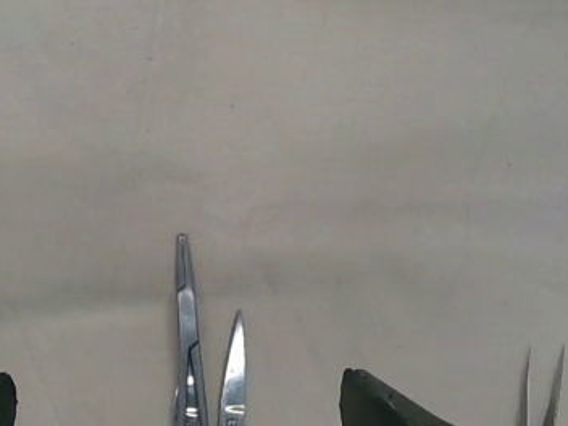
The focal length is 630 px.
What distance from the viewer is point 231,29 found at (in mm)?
237

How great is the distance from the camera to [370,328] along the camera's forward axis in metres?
0.262

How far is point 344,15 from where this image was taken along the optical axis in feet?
0.805

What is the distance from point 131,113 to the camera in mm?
233

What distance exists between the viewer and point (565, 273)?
0.277m

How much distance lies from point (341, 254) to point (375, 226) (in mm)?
17

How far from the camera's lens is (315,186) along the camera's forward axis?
0.821ft

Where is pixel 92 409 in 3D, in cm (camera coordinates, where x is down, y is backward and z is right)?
(7.9, -24.2, -7.7)

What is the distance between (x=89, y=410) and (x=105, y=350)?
0.026 meters

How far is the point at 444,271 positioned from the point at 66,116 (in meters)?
0.161

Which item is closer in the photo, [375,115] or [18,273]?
[18,273]

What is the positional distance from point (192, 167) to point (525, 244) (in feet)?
0.463

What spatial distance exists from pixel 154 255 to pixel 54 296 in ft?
0.137

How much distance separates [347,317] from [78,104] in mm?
134

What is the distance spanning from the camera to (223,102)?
0.785 feet

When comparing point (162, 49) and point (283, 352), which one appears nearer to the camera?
point (162, 49)

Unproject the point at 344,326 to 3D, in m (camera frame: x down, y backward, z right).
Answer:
(0.047, -0.259, 0.025)

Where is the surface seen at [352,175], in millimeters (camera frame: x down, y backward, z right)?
(-14, -253, 26)

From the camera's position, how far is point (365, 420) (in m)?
0.126

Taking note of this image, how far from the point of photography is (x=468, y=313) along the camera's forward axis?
270 mm
